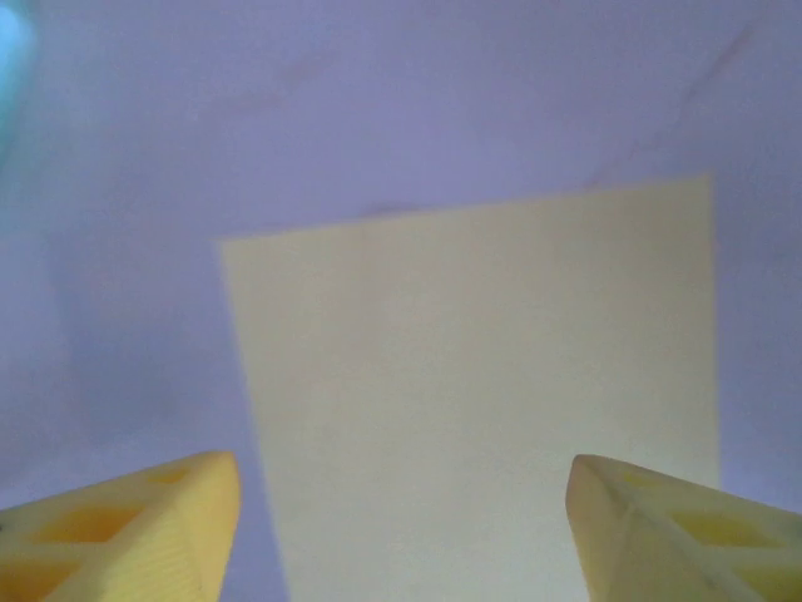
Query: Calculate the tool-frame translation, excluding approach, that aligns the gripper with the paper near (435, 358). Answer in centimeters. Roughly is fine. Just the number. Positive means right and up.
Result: (1, -3)
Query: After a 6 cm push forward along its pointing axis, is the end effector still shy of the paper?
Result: Yes.
